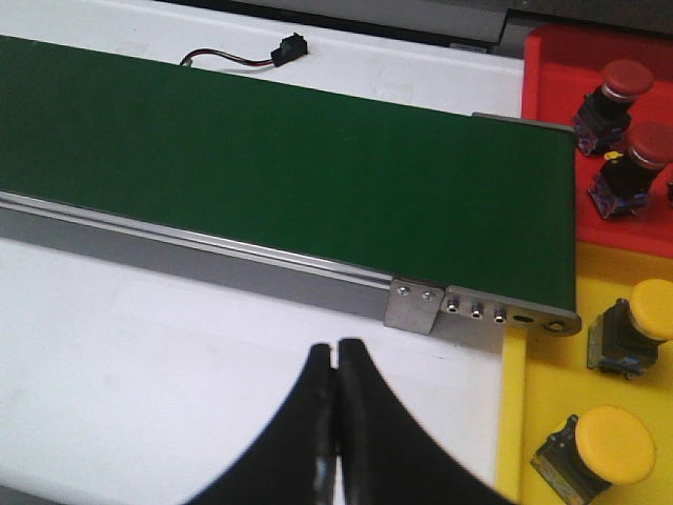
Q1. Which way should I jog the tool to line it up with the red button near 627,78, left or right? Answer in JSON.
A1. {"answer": "right"}

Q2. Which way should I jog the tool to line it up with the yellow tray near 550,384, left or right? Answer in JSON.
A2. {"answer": "right"}

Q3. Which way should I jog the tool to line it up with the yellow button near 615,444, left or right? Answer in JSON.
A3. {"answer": "right"}

